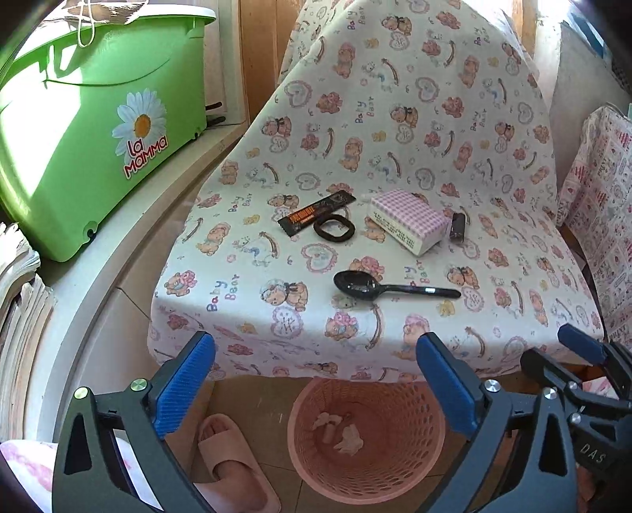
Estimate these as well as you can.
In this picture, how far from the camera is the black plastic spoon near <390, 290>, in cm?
Roughly 19.0 cm.

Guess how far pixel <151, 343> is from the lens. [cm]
It's roughly 22.3 cm from the lens.

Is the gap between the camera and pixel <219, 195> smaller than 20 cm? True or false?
False

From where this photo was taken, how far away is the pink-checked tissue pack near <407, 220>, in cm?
Approximately 21.2 cm.

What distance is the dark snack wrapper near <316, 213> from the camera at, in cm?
It's roughly 25.1 cm from the lens.

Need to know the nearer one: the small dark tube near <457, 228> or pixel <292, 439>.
It's the small dark tube near <457, 228>.

